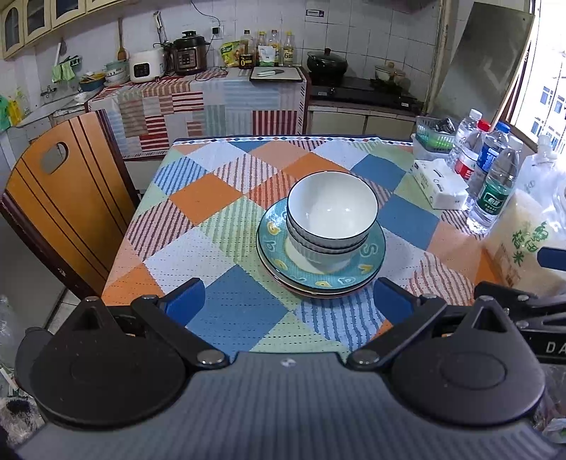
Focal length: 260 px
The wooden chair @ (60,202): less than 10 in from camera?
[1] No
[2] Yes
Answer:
[1]
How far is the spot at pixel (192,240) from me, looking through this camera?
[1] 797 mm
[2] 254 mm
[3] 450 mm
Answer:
[3]
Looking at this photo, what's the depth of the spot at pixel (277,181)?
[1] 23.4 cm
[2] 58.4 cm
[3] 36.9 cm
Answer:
[2]
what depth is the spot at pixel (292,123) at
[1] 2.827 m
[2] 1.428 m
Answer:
[2]
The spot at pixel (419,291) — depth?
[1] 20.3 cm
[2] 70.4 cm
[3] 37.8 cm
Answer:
[3]
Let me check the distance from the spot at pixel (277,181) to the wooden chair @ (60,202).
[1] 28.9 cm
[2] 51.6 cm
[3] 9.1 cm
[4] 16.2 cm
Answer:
[2]
